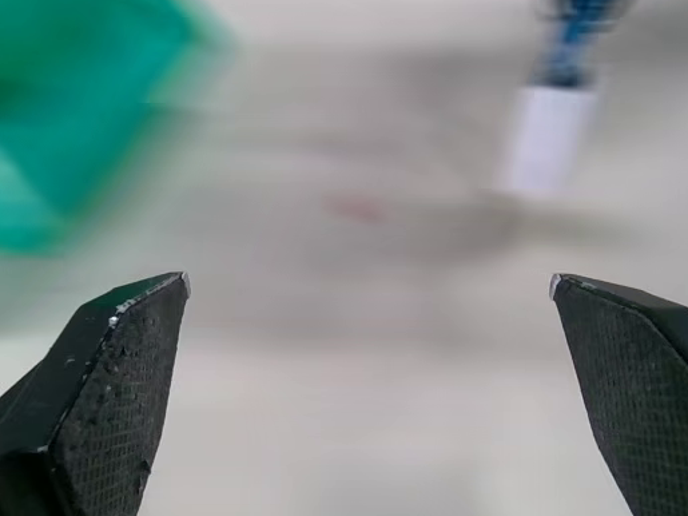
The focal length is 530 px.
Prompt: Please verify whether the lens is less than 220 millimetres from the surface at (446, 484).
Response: Yes

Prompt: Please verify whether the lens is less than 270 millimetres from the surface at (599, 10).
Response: Yes

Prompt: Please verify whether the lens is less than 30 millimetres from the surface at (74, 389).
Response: No

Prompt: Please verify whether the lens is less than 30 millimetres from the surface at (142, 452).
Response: No

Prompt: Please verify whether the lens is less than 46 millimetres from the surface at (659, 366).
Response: No

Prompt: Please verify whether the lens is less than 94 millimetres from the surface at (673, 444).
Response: Yes

